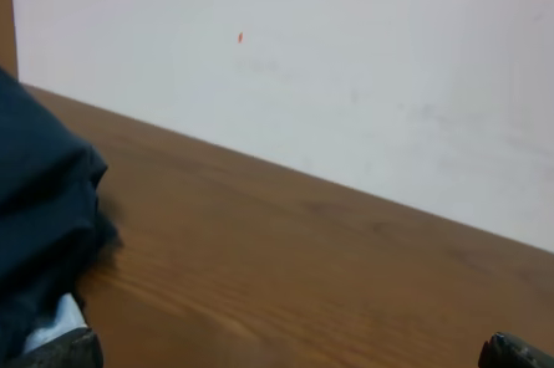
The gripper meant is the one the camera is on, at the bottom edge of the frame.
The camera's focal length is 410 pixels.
Q1. What is the forward (approach-axis) distance from the jaw tips to the navy fabric near 3,230?
A1. 6 inches

Q2. Is the navy fabric near 3,230 located at the right of the gripper, in this picture? Return a boolean.
A2. false

